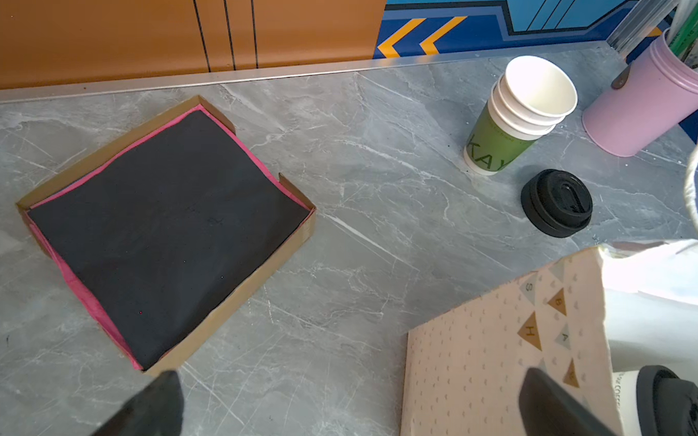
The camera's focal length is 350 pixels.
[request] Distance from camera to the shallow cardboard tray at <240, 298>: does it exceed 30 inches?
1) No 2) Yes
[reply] 1) No
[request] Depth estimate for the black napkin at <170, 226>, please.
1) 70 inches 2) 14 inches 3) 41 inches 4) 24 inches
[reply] 2) 14 inches
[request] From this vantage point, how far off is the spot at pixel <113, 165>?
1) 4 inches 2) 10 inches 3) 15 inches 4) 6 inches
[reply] 3) 15 inches
